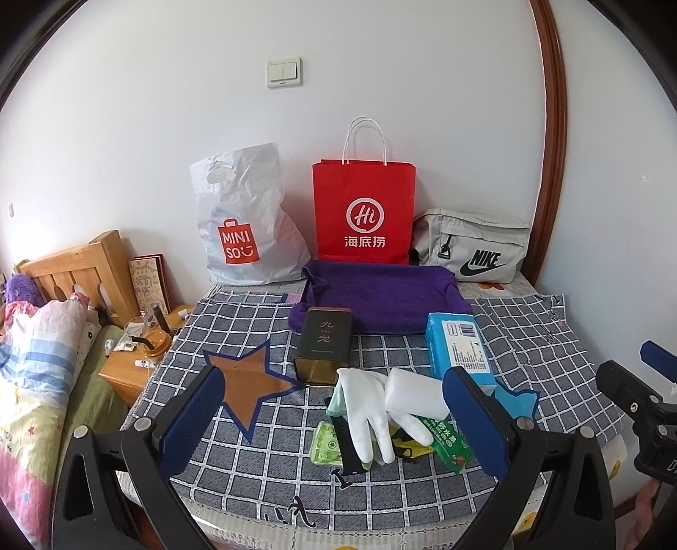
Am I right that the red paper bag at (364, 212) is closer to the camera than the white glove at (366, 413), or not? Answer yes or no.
No.
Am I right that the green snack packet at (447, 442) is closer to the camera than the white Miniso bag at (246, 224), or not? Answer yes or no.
Yes.
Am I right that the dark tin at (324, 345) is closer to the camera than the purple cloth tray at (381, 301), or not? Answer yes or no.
Yes.
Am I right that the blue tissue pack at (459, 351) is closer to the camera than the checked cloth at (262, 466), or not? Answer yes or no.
No.
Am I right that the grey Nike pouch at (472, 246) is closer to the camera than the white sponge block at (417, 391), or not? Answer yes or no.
No.
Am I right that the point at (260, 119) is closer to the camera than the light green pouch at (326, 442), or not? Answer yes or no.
No.
